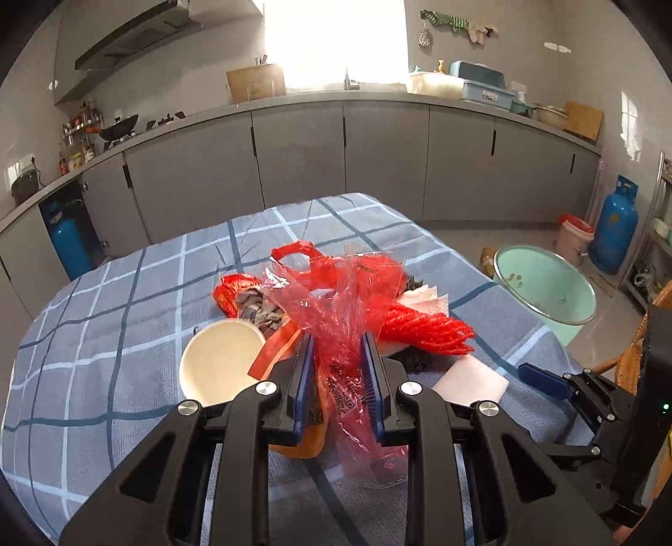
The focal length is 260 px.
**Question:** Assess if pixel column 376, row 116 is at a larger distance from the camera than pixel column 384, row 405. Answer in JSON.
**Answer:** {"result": true}

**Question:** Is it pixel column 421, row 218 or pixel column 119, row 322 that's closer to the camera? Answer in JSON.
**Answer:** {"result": "pixel column 119, row 322"}

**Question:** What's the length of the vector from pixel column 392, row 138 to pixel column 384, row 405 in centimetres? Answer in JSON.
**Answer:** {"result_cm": 127.8}

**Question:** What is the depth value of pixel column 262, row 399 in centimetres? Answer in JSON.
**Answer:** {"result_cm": 6.9}

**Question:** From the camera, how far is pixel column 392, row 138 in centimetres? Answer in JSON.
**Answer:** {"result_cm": 110.6}

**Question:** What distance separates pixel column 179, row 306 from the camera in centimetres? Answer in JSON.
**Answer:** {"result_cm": 31.8}

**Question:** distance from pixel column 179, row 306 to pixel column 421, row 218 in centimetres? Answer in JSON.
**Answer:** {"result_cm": 133.4}

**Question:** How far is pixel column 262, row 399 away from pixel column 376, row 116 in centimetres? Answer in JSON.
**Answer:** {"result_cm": 125.7}

